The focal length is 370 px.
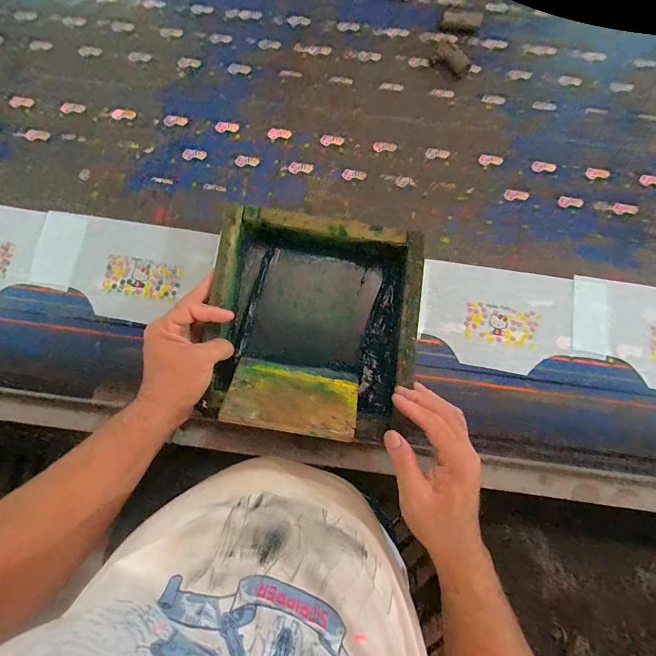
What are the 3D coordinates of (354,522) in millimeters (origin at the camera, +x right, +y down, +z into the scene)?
(24, 185, 353)

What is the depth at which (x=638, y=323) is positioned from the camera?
0.495 meters

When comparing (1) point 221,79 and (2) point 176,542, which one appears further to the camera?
(1) point 221,79

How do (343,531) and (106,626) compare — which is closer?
(106,626)

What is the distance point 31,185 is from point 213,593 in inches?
22.66

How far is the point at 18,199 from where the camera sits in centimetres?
52.0

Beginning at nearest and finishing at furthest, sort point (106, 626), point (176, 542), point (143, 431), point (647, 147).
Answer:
point (106, 626) < point (176, 542) < point (143, 431) < point (647, 147)

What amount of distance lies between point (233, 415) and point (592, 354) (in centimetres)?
45.4

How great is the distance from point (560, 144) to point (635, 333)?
0.946 feet

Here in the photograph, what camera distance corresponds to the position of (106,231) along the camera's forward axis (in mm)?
509

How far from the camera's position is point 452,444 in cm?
34.9

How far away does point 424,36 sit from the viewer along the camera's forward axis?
0.589 meters

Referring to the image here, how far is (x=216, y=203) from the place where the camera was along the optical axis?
52.0cm

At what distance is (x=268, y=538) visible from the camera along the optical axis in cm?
29.9

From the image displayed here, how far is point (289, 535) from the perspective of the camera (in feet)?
0.986

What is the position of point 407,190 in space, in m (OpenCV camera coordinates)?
(0.113, -0.195, 0.535)

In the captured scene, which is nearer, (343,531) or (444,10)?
(343,531)

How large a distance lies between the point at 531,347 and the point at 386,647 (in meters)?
0.375

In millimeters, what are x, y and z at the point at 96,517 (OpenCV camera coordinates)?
(-224, 182, 353)

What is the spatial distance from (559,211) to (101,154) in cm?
65.6

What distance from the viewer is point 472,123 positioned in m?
0.557

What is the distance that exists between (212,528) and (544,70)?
0.760 metres

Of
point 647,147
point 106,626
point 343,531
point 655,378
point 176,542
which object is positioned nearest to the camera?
point 106,626
